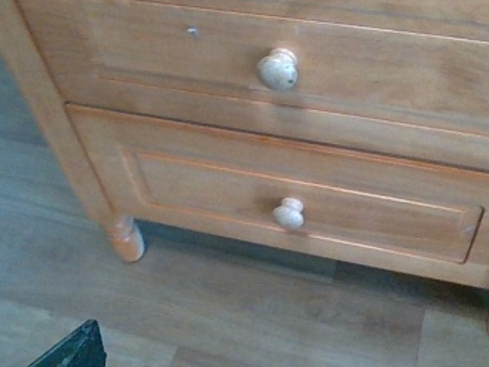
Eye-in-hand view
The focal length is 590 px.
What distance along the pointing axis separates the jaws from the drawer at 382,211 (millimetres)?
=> 324 mm
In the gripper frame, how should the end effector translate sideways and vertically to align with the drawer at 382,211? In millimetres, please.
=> Right by 66 mm, down by 169 mm
